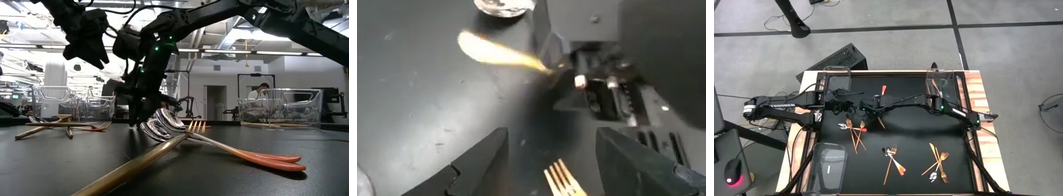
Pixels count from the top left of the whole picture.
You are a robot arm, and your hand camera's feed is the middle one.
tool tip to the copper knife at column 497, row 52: 19.0 centimeters
